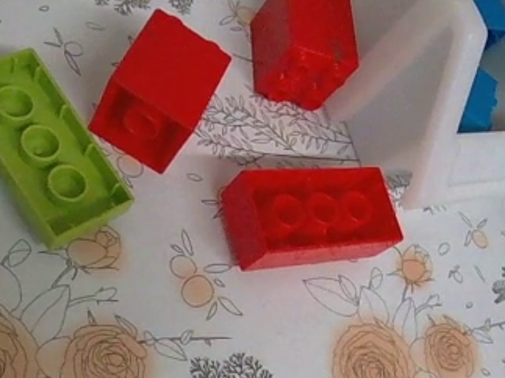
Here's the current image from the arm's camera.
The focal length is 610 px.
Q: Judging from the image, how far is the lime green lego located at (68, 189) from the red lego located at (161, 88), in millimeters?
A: Looks like 45 mm.
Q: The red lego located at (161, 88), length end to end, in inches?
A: around 1.9 in
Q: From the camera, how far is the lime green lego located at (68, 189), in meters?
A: 0.198 m from the camera.
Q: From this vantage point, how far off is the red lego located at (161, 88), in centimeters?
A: I'd say 20.0 cm.
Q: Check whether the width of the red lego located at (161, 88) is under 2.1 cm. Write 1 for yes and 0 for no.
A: 0
